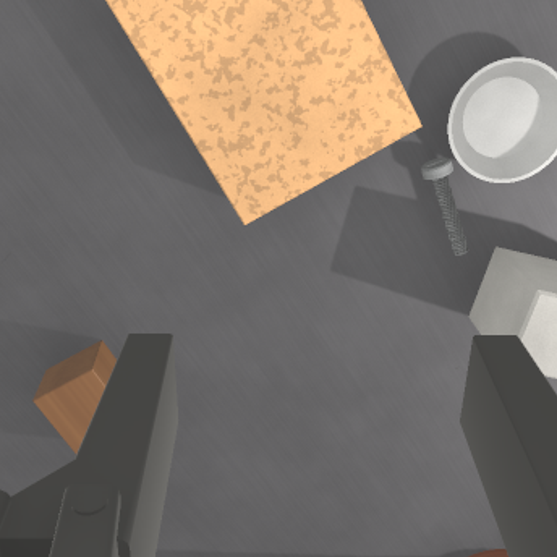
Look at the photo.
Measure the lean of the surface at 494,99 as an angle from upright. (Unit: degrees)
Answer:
90
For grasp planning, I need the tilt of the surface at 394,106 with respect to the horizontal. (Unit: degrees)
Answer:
0
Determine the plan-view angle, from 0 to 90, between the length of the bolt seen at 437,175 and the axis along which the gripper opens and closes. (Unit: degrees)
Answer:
69
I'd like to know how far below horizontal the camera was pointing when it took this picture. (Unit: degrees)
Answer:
67
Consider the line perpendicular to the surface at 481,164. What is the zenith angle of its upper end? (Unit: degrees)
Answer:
49
